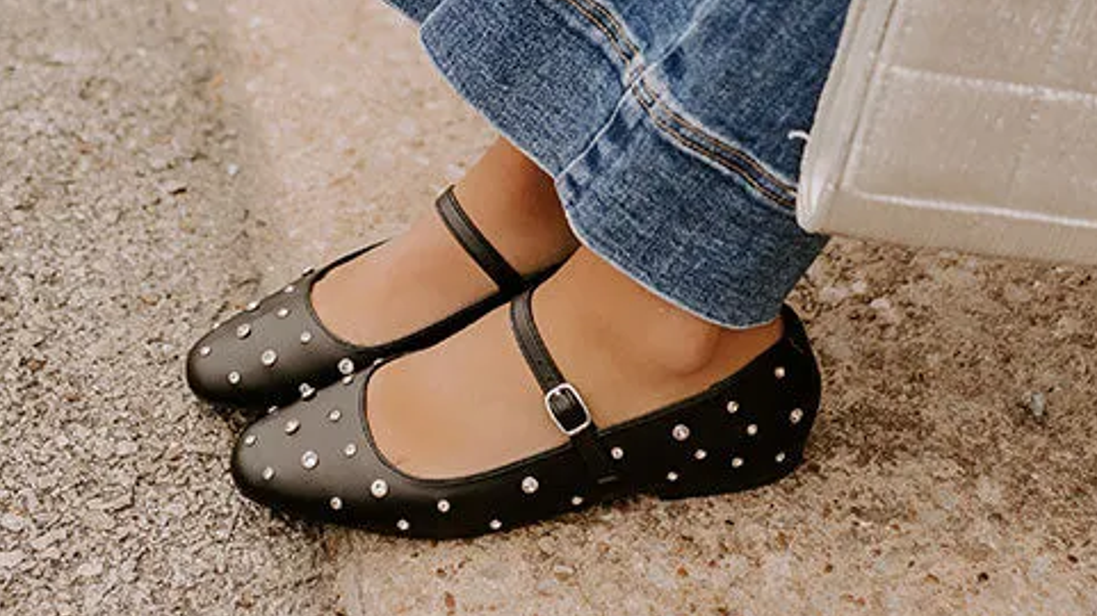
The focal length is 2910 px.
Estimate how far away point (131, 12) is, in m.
1.501
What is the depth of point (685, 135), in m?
1.062
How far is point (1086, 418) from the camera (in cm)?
123.4
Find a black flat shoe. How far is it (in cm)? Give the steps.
Position in the image: (555, 477)
Opposite edges: (236, 482), (815, 414)
Size in the image = √((815 − 236)² + (482 − 414)²) = 583 px
Real size ≈ 23.5 cm
Depth = focal length × real size ÷ size in the image = 2910 × 23.5 ÷ 583 = 117.3 cm
